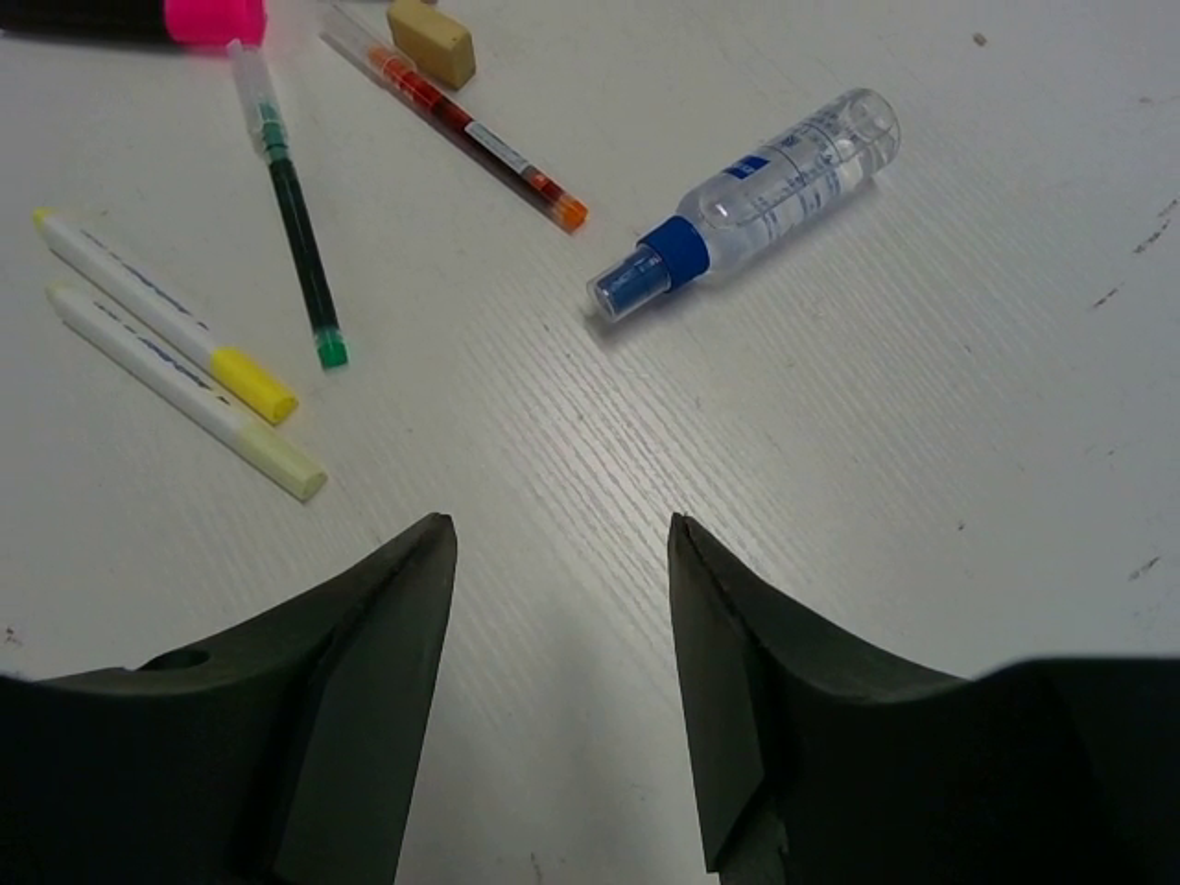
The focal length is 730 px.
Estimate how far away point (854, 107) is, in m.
0.262
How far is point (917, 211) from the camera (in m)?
0.285
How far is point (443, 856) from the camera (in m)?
0.216
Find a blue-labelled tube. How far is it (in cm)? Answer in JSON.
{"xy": [775, 185], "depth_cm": 25.2}
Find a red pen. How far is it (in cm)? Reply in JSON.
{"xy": [461, 128], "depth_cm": 27.9}
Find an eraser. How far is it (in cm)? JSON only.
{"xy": [430, 35], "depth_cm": 27.4}
